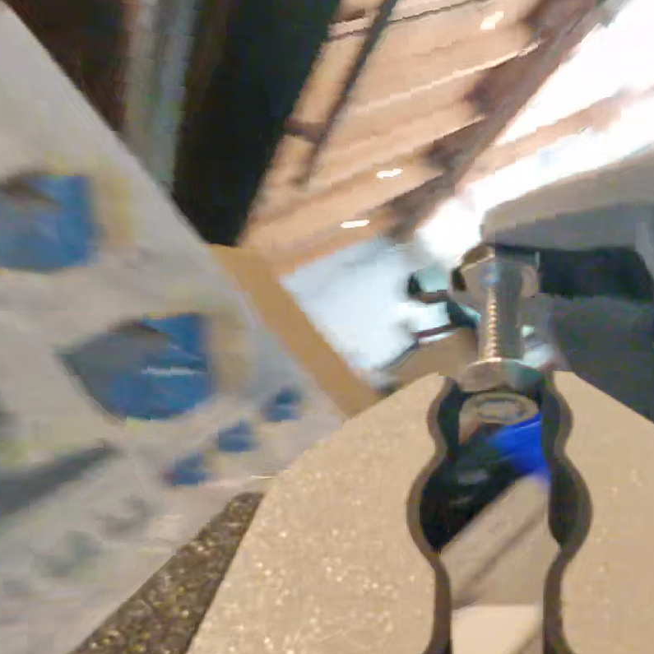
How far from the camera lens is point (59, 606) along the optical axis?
0.459 m

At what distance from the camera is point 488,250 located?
150 mm

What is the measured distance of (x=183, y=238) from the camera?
1.941 ft

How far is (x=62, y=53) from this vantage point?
4.173 metres

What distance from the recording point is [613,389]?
16.3 cm

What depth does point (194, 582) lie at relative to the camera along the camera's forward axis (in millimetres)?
82

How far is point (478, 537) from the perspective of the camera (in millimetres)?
722

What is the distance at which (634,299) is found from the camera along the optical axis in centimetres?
16.6

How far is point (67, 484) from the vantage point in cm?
49.8
